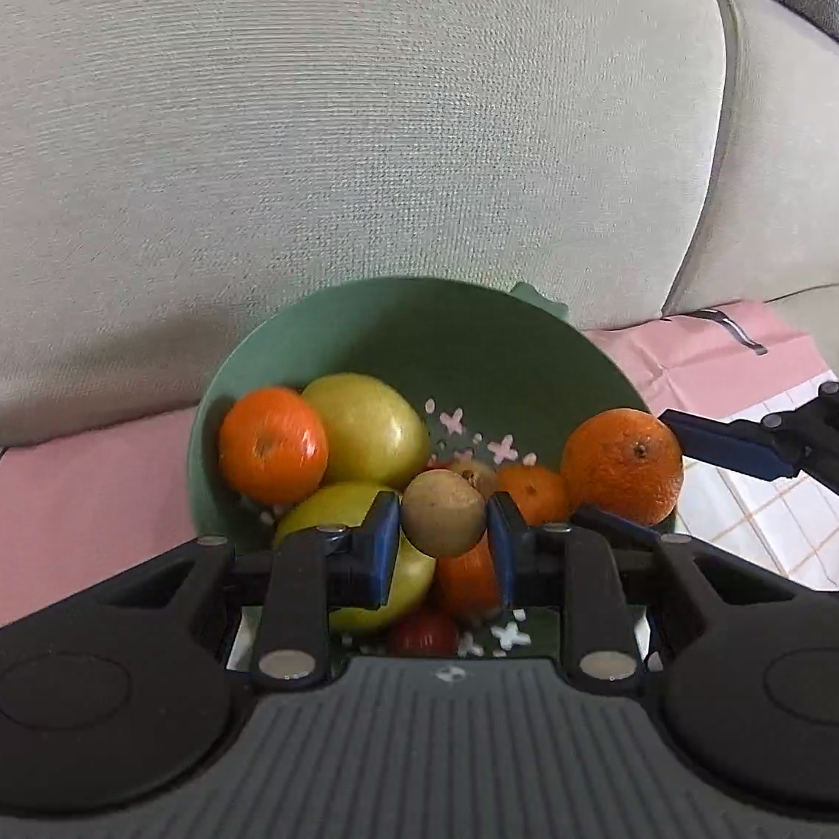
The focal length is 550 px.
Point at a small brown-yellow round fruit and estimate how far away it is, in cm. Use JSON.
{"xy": [444, 520], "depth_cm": 13.4}
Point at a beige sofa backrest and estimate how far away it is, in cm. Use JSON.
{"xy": [143, 116], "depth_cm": 19.7}
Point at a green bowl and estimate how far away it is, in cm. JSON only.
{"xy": [497, 364], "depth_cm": 28.7}
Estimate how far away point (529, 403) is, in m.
0.287
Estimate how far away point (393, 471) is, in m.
0.233
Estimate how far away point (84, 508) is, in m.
0.227
